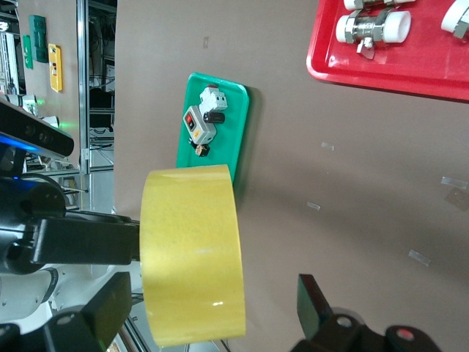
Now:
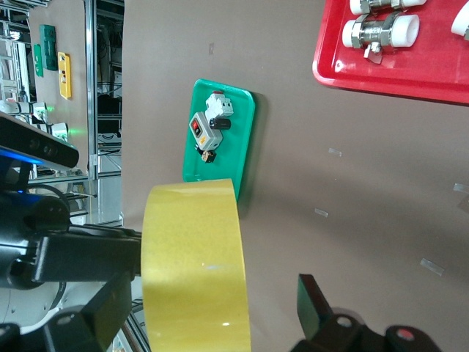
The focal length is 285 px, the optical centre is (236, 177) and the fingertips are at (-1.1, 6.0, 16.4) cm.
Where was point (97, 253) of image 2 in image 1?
[94, 237]
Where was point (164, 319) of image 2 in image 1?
[160, 299]
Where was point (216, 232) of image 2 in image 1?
[213, 213]
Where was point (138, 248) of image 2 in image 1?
[136, 231]
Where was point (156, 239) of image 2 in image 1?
[154, 219]
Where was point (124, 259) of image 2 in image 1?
[121, 243]
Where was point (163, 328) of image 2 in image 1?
[159, 309]
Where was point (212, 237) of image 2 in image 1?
[209, 217]
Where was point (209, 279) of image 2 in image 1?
[206, 257]
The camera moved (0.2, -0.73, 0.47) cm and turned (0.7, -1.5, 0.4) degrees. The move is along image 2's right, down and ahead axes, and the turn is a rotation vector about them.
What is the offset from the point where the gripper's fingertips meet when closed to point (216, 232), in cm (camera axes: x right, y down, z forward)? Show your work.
Match in image 1: (213, 213)
Lens distortion: small, but the shift is too small to rely on once the turn is undone
Depth by eye: about 14.8 cm
Right of the camera = (x - centre x) * depth / focal length = (216 - 236) * 14.8 / 285 = -1.0 cm
Down from the camera = (y - centre y) * depth / focal length = (232 - 177) * 14.8 / 285 = 2.9 cm
From the fingertips = (right, down, depth) - fingertips = (-1.0, 2.9, 14.8) - (-1.1, 6.0, 16.4) = (0.1, -3.1, -1.6) cm
Between the fingers? no
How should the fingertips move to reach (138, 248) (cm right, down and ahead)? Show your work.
Match in image 1: (136, 231)
Lens distortion: small, but the shift is too small to rely on once the turn is undone
Depth by eye: about 19.9 cm
Right of the camera: about -6.9 cm
Down from the camera: about 5.1 cm
From the fingertips = (right, down, depth) - fingertips = (-6.9, 5.1, 19.9) - (-1.1, 6.0, 16.4) = (-5.8, -0.9, 3.5) cm
Between the fingers? no
